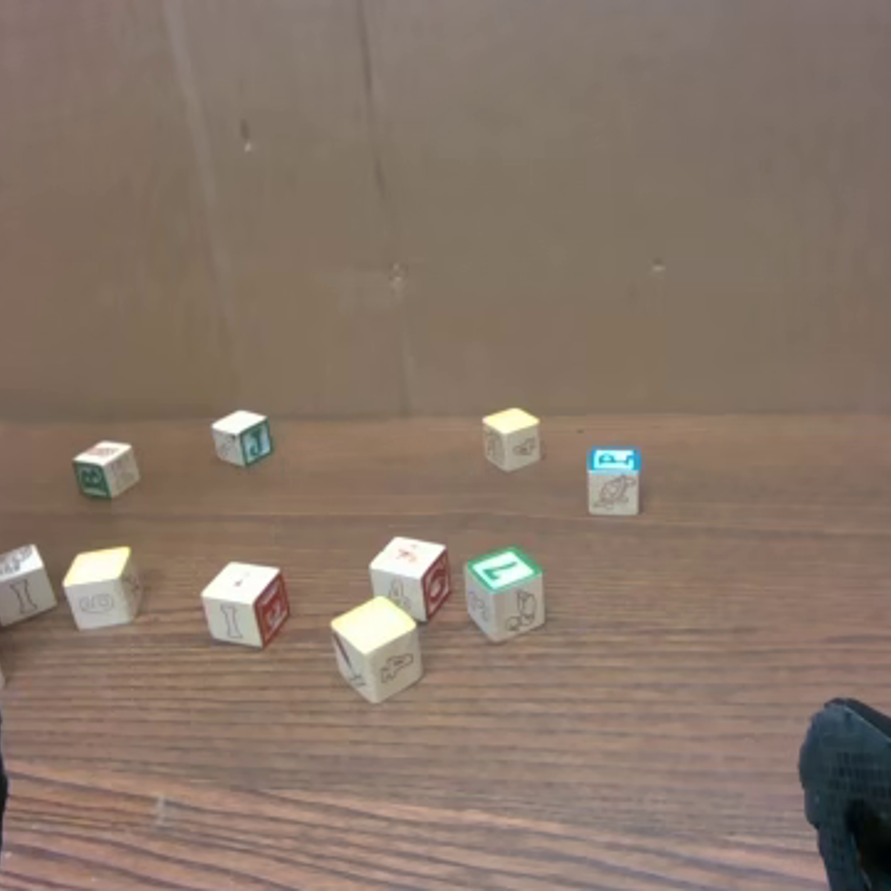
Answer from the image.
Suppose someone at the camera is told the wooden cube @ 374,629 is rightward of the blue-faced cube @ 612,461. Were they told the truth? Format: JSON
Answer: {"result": "no"}
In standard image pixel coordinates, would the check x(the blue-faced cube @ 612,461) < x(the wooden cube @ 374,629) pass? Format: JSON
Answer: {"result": "no"}
